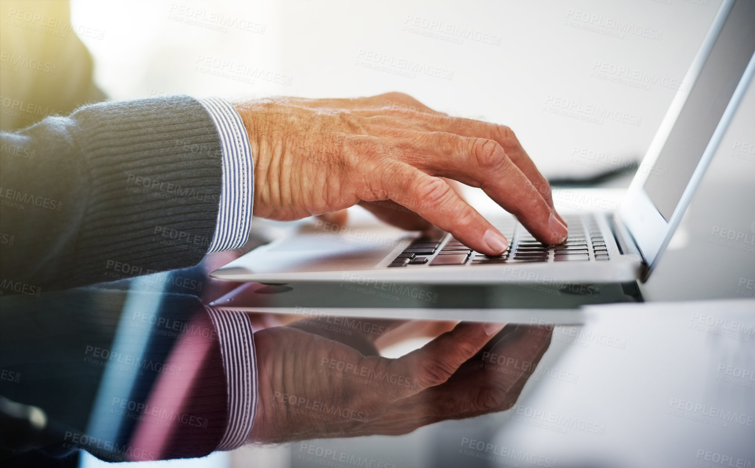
Prompt: What depth would a depth sensor at the camera report for the laptop keyboard?
Response: 0.312 meters

Prompt: What depth would a depth sensor at the camera report for pixel (328, 176)?
Response: 0.329 meters

Prompt: What depth would a depth sensor at the camera report for the striped shirt cuff located at (232, 176)?
Response: 0.303 meters

Prompt: What depth would a depth sensor at the camera report for pixel (751, 117)?
Response: 0.251 meters

